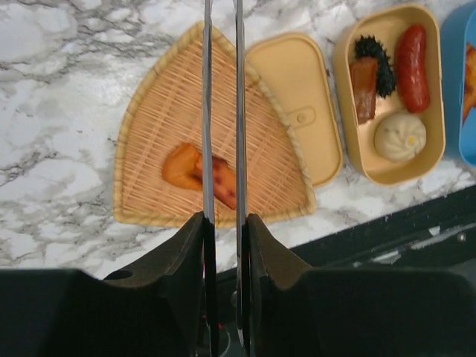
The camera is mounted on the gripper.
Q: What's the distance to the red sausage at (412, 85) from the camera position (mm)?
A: 325 mm
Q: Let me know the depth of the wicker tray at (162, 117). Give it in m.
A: 0.327 m
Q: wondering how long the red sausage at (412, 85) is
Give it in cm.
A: 9.1 cm
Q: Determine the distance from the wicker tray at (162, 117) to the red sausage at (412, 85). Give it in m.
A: 0.283 m
